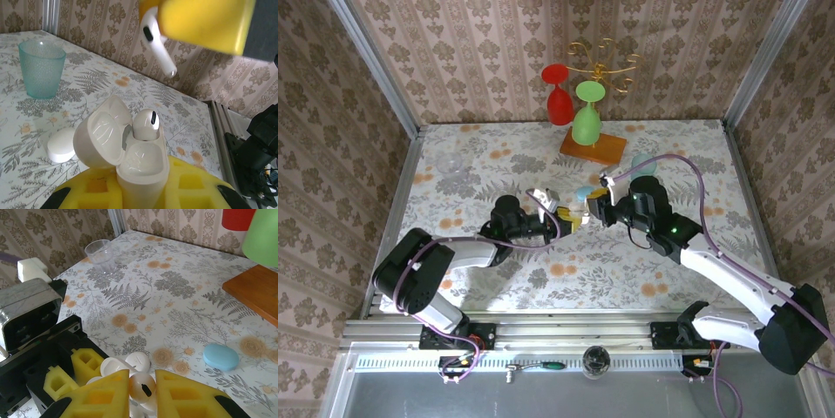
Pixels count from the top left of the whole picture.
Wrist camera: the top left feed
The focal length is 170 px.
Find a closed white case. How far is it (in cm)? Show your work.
Pixel: (61, 145)
Opposite edges: (60, 163), (61, 129)
Size in the image = sqrt((61 - 60)^2 + (163 - 129)^2) = 34 px
True size ≈ 5.1 cm
Depth = focal length * true size / size in the image = 170 * 5.1 / 34 = 25.5 cm
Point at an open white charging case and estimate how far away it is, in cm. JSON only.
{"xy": [141, 167], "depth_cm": 6.5}
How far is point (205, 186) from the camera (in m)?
0.061
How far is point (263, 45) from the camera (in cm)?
7.9
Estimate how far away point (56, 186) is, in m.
0.224
